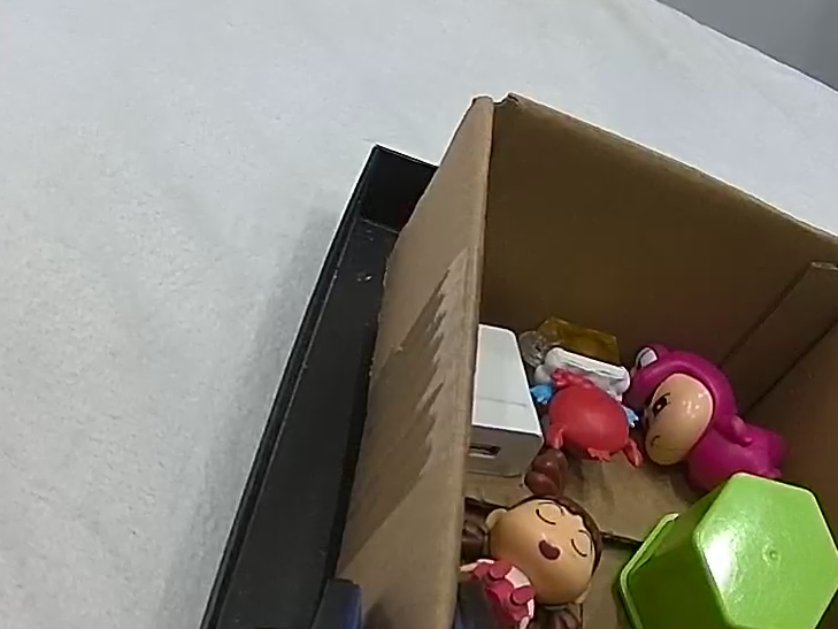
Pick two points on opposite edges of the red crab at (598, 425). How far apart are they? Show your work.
Physical size ≈ 3.0 cm
Edges: (548, 406), (633, 439)
Size in the image = √((633 - 548)² + (439 - 406)²) = 91 px
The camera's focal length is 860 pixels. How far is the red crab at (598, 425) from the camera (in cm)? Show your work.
Distance from the camera = focal length × physical size / size in the image = 860 × 3.0 / 91 = 28.4 cm
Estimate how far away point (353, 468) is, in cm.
25.9
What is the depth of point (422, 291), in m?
0.222
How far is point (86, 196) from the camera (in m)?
0.298
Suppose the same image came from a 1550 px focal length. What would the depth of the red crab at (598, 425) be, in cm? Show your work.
Distance from the camera = focal length × physical size / size in the image = 1550 × 3.0 / 91 = 51.1 cm
